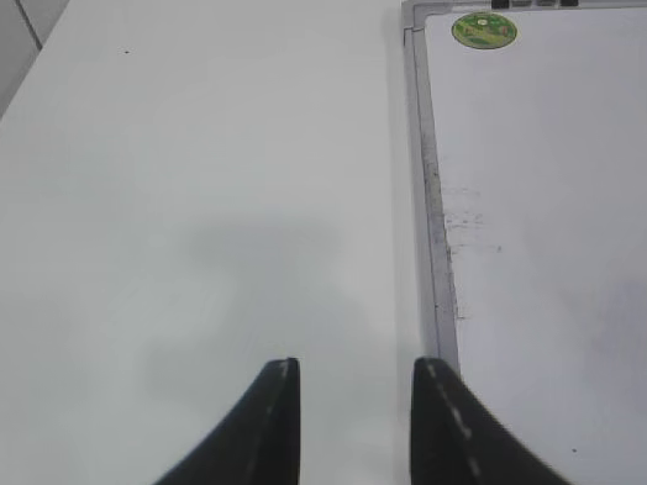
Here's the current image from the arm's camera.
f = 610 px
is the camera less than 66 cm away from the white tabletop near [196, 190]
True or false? True.
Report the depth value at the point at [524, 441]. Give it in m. Roughly 0.311 m.
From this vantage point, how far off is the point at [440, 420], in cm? Roughly 9.2 cm.
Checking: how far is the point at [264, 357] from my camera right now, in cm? Roughly 35.4 cm.
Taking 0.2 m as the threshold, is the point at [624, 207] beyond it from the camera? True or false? True.
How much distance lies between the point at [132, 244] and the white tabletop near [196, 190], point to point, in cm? Roughly 6.1 cm.
